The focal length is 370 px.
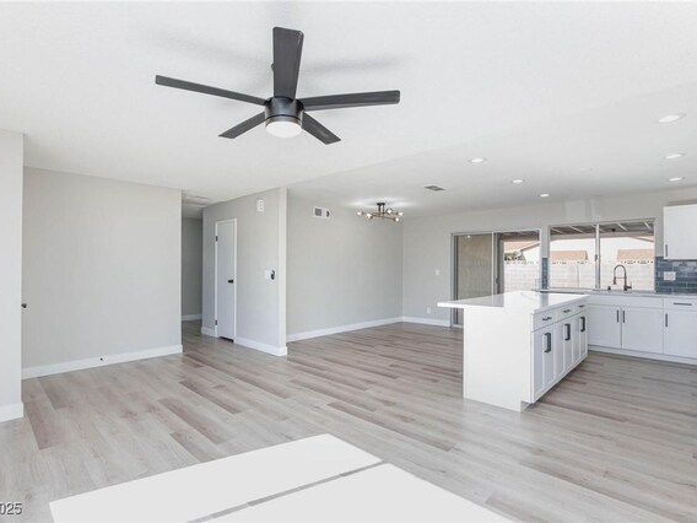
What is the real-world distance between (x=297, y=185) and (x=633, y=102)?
383cm

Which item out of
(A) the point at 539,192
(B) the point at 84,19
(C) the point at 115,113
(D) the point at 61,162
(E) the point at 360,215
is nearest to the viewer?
(B) the point at 84,19

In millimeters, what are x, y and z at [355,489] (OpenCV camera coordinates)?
(19, 654, 1075)

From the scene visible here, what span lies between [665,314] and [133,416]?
256 inches

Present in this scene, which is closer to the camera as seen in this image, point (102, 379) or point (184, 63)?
point (184, 63)

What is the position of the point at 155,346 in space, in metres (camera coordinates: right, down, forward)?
(-2.69, 1.19, 5.17)

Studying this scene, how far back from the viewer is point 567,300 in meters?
4.19

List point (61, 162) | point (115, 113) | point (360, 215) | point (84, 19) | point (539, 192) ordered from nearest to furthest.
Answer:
point (84, 19) < point (115, 113) < point (61, 162) < point (539, 192) < point (360, 215)

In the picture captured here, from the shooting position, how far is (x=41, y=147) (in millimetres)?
3476

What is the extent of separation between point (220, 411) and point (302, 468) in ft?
5.89

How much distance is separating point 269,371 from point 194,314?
510cm

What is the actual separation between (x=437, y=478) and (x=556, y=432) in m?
1.23

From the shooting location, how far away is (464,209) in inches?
289

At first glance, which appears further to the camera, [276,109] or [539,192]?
[539,192]

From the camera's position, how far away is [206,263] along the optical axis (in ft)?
22.7

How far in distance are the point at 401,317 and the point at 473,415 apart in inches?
218

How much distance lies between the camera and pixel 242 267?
19.6ft

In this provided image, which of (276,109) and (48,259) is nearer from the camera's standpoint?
(276,109)

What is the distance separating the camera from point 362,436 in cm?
282

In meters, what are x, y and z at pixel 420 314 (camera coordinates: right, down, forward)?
(1.61, 1.20, 8.45)

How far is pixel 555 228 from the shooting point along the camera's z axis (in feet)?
21.9

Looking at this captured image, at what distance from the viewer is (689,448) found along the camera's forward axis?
8.75 ft

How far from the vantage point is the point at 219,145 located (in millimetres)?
3466
